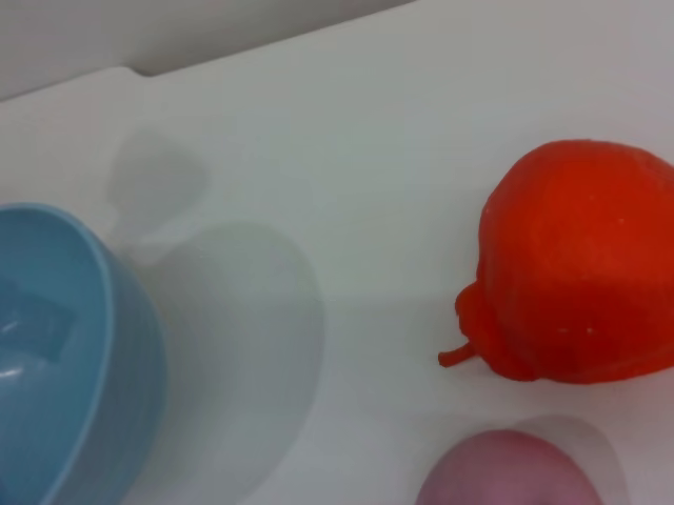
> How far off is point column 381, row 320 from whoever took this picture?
Around 31.9 centimeters.
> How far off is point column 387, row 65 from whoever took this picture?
Around 38.8 centimeters.
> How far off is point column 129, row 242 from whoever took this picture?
Around 42.4 centimeters.
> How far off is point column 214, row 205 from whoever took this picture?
Around 40.3 centimeters.
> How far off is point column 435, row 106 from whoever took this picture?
Around 35.8 centimeters.
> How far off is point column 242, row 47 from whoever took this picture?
Around 47.3 centimeters.
